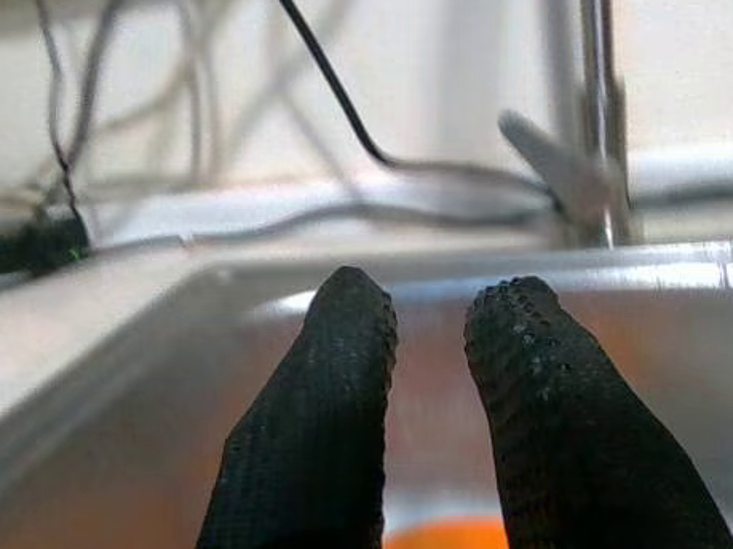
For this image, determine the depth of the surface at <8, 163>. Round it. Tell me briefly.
Roughly 55 cm from the viewpoint.
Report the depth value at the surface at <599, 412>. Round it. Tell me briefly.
Around 7 cm.
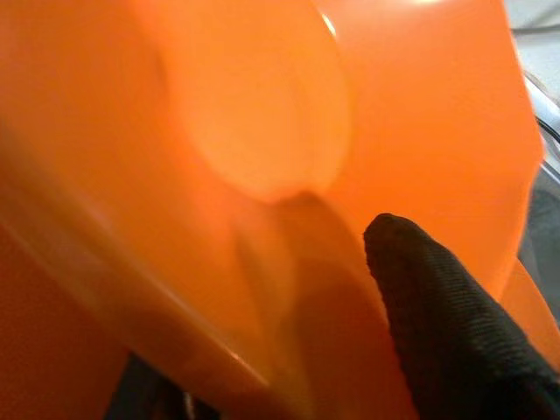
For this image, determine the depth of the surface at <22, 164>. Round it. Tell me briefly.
Roughly 6 cm from the viewpoint.
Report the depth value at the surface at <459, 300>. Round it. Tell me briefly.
Around 6 cm.
